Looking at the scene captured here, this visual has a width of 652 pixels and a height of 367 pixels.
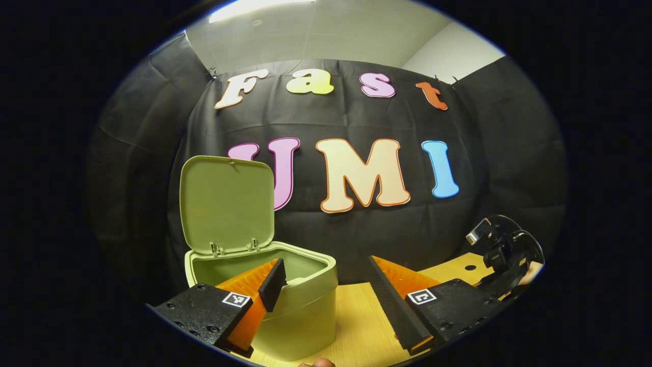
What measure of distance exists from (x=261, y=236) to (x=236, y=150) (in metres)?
0.433

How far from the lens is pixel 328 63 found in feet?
2.177

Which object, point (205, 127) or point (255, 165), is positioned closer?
point (255, 165)

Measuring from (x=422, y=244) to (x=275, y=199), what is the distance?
599mm

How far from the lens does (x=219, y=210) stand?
8.76 inches

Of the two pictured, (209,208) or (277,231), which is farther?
(277,231)

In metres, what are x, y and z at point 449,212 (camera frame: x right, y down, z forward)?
(0.546, 0.133, 0.553)

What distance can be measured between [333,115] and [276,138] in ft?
0.847

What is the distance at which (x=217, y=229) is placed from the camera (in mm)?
214

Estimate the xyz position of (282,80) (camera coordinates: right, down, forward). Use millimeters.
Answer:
(-215, -594, 624)

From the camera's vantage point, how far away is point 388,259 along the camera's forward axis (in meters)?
0.533

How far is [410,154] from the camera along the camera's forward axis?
0.597 metres

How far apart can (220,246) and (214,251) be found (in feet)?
0.053

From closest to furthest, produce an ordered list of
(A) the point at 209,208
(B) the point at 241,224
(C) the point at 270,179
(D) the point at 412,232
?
(A) the point at 209,208 < (B) the point at 241,224 < (C) the point at 270,179 < (D) the point at 412,232

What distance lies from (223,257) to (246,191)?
0.463 feet

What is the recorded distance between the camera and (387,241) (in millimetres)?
542

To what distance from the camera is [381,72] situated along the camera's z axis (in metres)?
0.673

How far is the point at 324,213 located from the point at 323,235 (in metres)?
0.087

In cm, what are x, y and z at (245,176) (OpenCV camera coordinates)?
(-14.5, -1.9, 26.9)

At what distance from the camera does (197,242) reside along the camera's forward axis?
180mm

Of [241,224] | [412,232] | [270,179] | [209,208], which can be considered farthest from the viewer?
[412,232]

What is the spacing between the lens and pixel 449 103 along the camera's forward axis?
67.5cm

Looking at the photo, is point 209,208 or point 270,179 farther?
point 270,179
